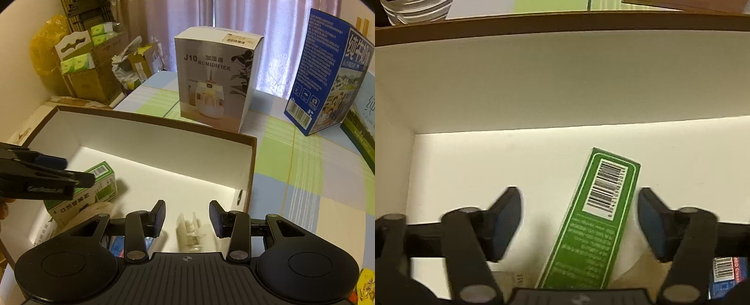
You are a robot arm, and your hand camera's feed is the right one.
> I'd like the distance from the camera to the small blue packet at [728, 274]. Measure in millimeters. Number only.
181
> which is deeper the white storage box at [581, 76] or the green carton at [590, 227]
white storage box
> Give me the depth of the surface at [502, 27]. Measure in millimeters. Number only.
163
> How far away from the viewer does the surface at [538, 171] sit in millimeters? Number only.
245
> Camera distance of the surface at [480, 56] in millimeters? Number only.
179
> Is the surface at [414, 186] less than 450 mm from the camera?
yes
